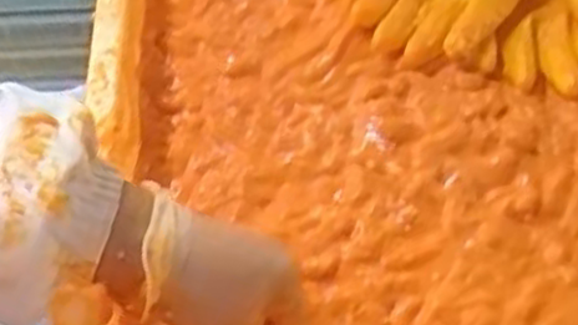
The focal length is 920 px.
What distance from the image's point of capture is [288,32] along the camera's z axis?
694mm

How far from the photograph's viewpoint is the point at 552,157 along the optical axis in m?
0.63

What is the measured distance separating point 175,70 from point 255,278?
0.898ft

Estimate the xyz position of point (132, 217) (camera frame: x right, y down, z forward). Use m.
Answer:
(-0.071, 0.025, 0.418)

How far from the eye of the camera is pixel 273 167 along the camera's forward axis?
2.052ft

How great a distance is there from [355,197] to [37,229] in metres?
0.26

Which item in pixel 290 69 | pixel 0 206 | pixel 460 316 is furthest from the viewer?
pixel 290 69

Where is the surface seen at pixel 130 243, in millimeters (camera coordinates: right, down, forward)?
(-71, 36, 410)

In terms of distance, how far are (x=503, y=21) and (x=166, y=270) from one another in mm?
375

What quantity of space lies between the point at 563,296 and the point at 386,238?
113mm

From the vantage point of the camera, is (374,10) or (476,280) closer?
(476,280)

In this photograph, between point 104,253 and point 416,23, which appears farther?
point 416,23

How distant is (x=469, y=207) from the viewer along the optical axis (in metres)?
0.60

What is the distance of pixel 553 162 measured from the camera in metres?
0.62

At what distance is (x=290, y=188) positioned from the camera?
0.61m

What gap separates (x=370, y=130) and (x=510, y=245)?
0.12m

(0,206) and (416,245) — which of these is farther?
(416,245)

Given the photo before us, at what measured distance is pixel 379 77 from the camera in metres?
0.67

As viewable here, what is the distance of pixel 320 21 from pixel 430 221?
193 mm

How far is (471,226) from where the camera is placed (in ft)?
1.93

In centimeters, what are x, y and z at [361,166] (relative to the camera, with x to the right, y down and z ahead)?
(4.8, 0.3, 61.4)

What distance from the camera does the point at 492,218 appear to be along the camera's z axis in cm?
59.4

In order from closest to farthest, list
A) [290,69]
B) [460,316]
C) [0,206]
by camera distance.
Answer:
[0,206] → [460,316] → [290,69]
